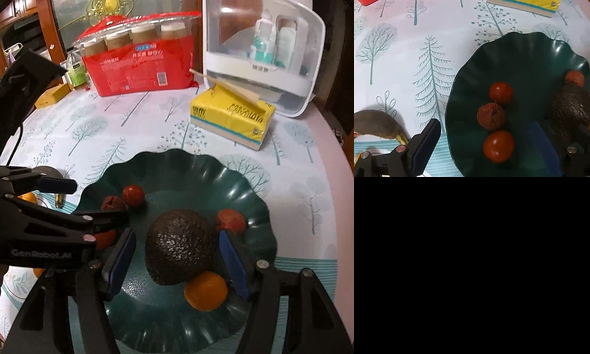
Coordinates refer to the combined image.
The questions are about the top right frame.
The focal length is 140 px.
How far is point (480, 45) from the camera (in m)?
0.20
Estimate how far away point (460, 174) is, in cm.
14.3
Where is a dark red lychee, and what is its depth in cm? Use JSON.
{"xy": [491, 116], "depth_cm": 13.9}
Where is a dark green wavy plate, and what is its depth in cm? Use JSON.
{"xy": [529, 57], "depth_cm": 18.8}
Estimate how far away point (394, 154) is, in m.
0.06
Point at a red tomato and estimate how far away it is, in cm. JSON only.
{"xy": [500, 92], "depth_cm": 15.2}
